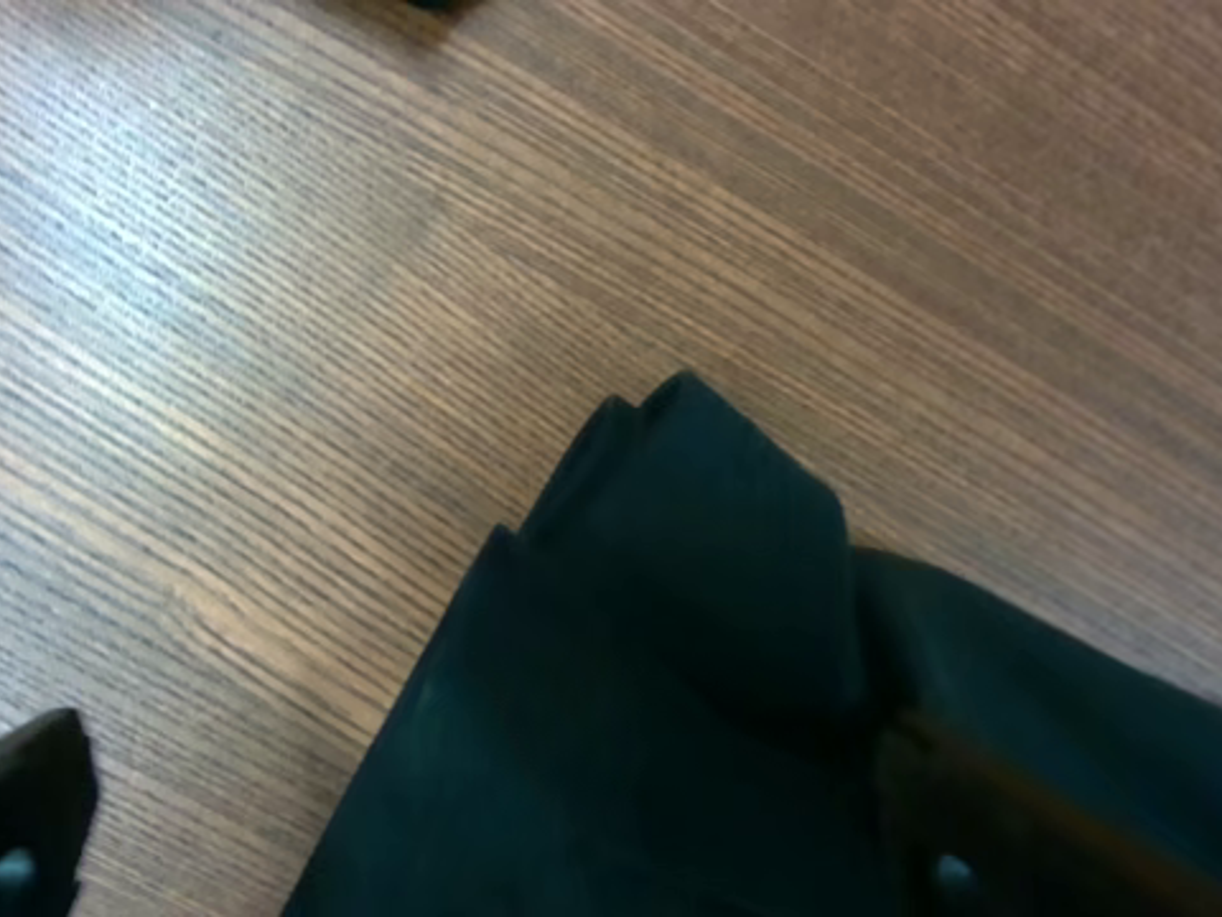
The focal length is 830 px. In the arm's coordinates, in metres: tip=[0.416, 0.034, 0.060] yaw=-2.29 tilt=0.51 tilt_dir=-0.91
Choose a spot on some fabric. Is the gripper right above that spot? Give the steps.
Fabric: at (678, 653)
Spot straight below the gripper: (448, 647)
Error right in the image ≈ 0.047 m
Error up in the image ≈ -0.002 m
Image right, in the arm's axes = (cos(yaw), sin(yaw)) = (cos(-2.29), sin(-2.29)) = (-0.659, -0.752)
Image up, in the arm's axes = (-sin(yaw), cos(yaw)) = (0.752, -0.659)
Move = error right × image right + error up × image up = 0.047 × (-0.659, -0.752) + (-0.002) × (0.752, -0.659) = (-0.032, -0.034) m
Goal = tip + move = (0.416, 0.034) + (-0.032, -0.034) = (0.384, 0.000) m
Distance to move = √((-0.032)² + (-0.034)²) = 0.047 m
Lined up (within 0.02 m)? 0.047 ≥ 0.02, so no
